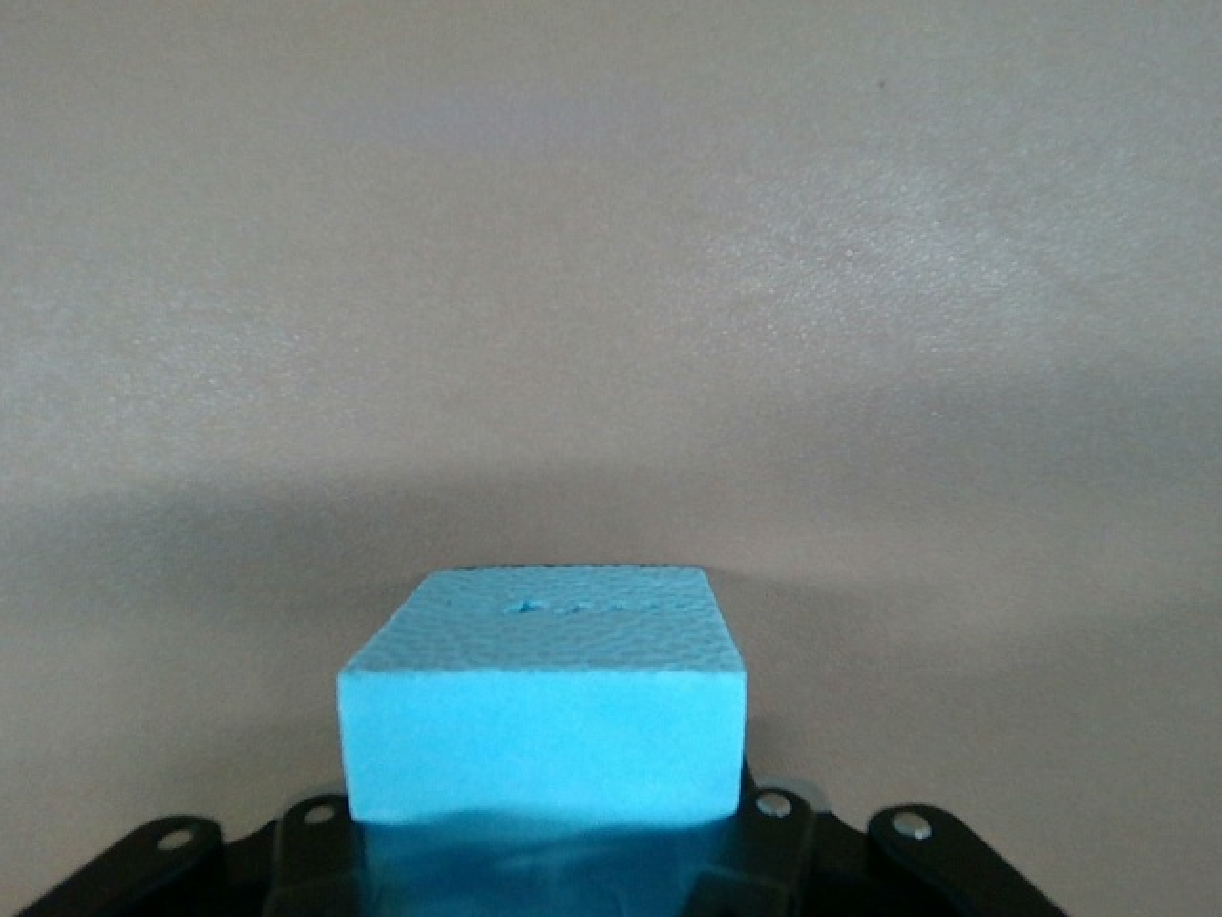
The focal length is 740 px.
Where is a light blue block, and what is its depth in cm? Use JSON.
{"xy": [524, 696], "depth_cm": 10.3}
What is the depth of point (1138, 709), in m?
0.165
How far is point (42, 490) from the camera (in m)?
0.162
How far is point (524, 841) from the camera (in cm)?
10.6
